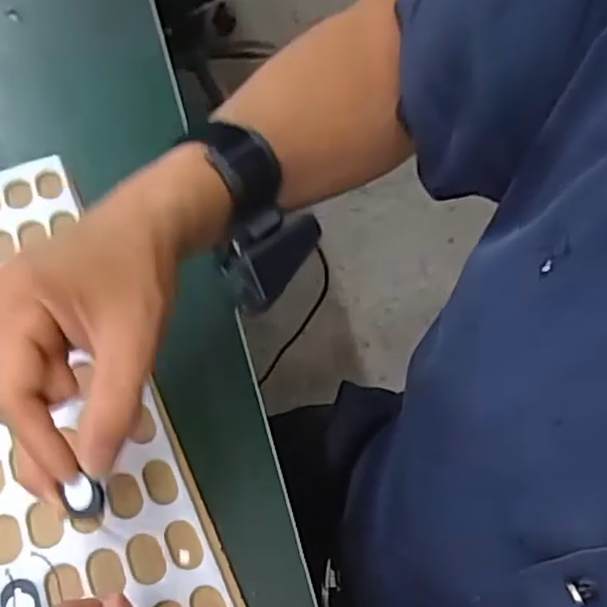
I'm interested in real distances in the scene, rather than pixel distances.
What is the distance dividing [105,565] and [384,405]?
317 mm

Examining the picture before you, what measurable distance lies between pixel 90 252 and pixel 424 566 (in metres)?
0.223

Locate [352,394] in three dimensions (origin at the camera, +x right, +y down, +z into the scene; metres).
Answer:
(0.042, 0.086, 0.568)

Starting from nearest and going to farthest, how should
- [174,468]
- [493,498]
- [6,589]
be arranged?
[493,498]
[6,589]
[174,468]

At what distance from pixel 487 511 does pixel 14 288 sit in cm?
21.4

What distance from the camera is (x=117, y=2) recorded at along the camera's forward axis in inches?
23.13

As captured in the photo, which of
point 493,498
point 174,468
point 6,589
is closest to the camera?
point 493,498

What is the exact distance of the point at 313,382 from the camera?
3.928ft

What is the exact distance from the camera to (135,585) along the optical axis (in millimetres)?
297

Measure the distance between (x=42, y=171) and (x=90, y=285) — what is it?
223mm

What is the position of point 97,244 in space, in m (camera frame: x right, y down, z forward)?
(-0.091, -0.023, 0.279)

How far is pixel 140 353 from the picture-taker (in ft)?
0.900

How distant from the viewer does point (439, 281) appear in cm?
136.7

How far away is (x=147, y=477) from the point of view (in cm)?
33.7

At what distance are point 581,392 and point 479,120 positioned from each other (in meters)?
0.143

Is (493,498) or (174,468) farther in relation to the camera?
(174,468)

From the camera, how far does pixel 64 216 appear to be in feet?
1.445

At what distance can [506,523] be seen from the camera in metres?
0.245

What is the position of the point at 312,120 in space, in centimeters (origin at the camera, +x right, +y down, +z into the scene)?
(0.1, -9.1, 37.7)

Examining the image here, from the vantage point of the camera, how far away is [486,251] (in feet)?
1.007

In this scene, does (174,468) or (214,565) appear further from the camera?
(174,468)

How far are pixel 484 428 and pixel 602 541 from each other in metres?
0.072
